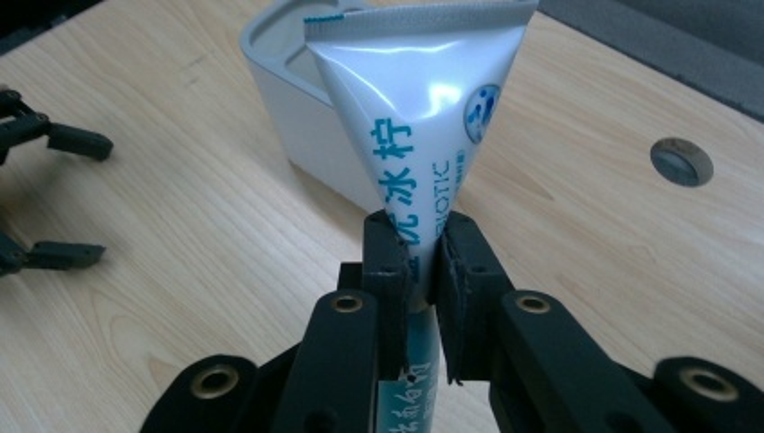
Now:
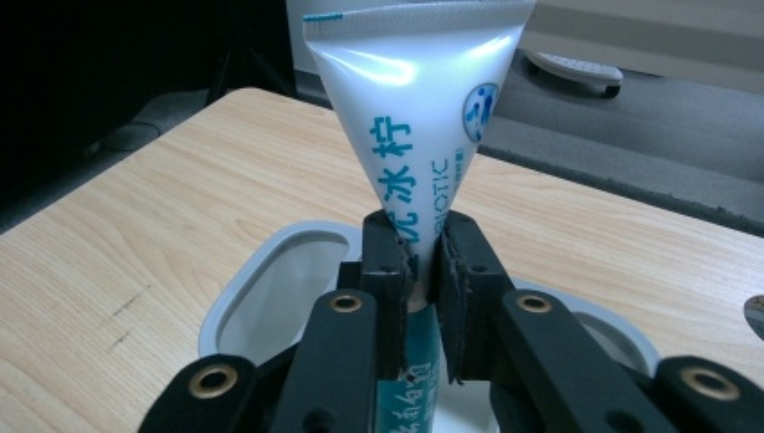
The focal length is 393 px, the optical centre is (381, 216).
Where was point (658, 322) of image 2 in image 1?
[581, 139]
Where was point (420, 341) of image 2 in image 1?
on the gripper
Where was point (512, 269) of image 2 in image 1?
hidden
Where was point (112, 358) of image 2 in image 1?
[187, 91]
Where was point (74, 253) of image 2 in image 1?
[160, 20]
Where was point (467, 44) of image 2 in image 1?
moved
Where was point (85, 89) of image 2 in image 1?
out of view
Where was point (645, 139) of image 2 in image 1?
[746, 36]
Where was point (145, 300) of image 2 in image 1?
[209, 59]
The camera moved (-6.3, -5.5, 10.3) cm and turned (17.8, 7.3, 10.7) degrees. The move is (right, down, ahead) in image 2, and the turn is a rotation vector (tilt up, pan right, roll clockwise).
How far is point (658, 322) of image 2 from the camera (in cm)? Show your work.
Same point in image 1: (581, 139)
Lens distortion: small
Corrected for the turn = (581, 139) rotated by (-17.8, -7.3, -10.7) degrees = (512, 234)
Disparity in x = 512 − 658 = -146 px
Pixels from centre = 512 − 381 = 131 px
Depth = (focal length × move right − pixels from centre × move ahead) / disparity = (393 × (-6.3) − 131 × 10.3) / (-146) = (-2475.9 − 1349.3) / (-146) = -3825.2 / (-146) = 26.2 cm
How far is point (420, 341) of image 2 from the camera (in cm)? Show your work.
Same point in image 1: it moves with the camera, so can't triangulate
Depth by eye ≈ 9.9 cm
